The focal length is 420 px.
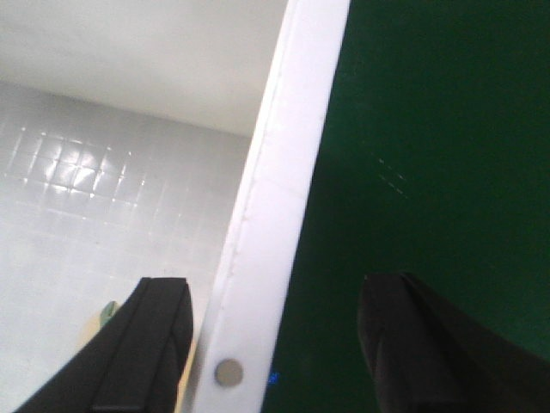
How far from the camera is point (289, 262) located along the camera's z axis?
0.113 m

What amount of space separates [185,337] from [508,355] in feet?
0.233

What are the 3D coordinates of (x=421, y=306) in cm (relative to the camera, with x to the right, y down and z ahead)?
(3.5, 2.7, 10.2)

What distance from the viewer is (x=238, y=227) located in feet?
0.378

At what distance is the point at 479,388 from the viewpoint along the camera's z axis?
0.236 feet

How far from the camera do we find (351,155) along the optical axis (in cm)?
34.5

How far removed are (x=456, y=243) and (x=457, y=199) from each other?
3.4 cm

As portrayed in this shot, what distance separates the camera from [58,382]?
3.07 inches

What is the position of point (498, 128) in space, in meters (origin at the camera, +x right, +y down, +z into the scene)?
(0.180, -0.053, 0.344)

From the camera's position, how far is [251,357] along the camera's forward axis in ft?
0.360

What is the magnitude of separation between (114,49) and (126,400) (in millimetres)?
231

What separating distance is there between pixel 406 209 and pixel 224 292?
24.6 cm

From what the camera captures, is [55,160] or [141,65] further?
[55,160]

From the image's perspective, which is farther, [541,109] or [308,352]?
[541,109]

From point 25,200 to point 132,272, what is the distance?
0.105 m

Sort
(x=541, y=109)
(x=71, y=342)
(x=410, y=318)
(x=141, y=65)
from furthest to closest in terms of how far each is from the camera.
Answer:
(x=541, y=109), (x=71, y=342), (x=141, y=65), (x=410, y=318)

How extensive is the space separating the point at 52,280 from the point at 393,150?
0.278 meters

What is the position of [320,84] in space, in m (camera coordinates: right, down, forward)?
(0.014, -0.033, 0.130)

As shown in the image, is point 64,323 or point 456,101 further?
point 456,101

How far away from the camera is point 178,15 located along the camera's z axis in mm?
209

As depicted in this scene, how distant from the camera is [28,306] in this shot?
31.3 centimetres

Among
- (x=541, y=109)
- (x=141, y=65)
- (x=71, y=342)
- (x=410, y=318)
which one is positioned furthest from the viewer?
(x=541, y=109)

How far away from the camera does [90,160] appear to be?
33.8 cm
